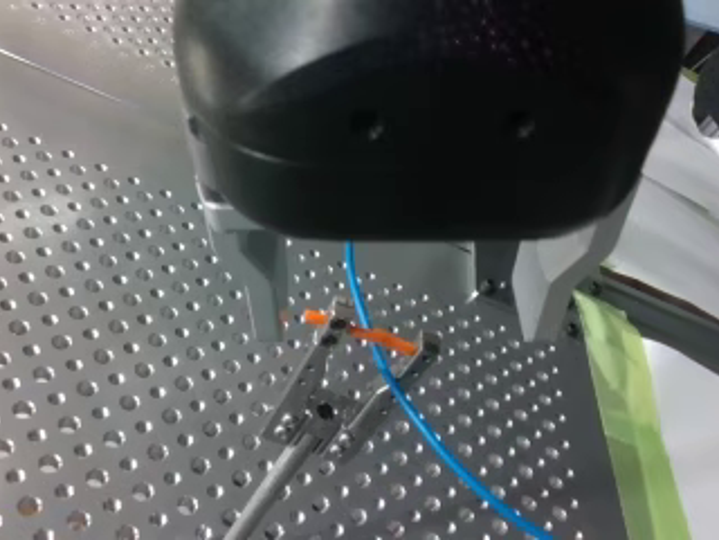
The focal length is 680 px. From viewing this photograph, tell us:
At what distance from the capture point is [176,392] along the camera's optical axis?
33.3cm

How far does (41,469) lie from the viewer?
0.288m

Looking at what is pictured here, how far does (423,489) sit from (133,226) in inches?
8.63

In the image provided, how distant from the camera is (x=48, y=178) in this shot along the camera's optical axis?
393 mm

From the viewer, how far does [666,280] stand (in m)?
0.616

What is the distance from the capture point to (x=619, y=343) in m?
0.509

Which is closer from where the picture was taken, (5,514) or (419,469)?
(5,514)

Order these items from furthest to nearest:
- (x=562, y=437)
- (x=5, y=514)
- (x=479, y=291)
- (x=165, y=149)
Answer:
1. (x=479, y=291)
2. (x=165, y=149)
3. (x=562, y=437)
4. (x=5, y=514)

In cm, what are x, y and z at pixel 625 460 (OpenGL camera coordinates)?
(16.9, -12.1, -43.3)

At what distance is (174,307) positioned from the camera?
36.7cm

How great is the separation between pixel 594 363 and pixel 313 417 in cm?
33.2

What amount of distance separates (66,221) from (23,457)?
0.143m

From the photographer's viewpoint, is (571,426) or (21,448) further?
(571,426)

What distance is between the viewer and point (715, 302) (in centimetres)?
63.2

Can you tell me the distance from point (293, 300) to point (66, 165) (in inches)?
6.12

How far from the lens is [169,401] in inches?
12.91

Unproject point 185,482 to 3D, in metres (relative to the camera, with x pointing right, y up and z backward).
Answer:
(-0.078, -0.095, -0.304)

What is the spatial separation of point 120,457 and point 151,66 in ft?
1.043

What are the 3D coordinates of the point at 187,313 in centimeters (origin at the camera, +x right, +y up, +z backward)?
(-9.3, -2.4, -36.8)

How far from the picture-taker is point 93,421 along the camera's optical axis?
305 millimetres

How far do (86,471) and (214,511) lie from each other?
57mm

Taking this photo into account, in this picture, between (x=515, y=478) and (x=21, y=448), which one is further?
(x=515, y=478)

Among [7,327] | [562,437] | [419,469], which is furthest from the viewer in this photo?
[562,437]
